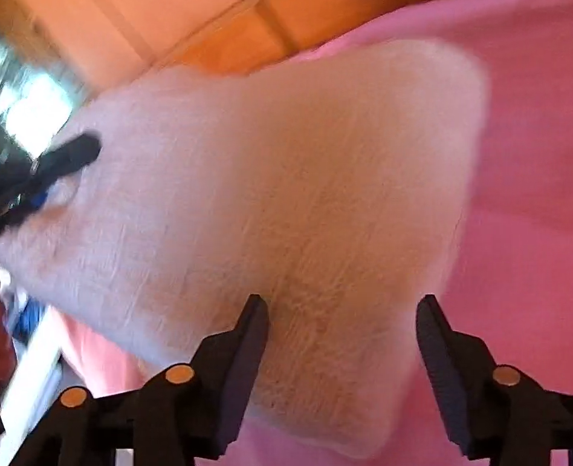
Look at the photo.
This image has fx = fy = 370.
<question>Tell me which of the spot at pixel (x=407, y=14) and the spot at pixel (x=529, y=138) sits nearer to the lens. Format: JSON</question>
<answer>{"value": "spot at pixel (x=529, y=138)"}</answer>
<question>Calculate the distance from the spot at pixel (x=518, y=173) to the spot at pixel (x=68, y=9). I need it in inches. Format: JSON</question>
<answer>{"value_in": 42.6}</answer>
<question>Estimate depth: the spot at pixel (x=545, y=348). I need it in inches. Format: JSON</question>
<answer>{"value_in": 5.3}</answer>
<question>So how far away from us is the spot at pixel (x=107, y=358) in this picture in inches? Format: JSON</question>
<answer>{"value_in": 15.0}</answer>
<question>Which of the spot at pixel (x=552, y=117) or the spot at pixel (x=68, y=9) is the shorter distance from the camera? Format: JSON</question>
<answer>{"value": "spot at pixel (x=552, y=117)"}</answer>
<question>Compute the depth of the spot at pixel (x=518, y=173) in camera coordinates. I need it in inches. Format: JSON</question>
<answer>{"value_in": 7.8}</answer>
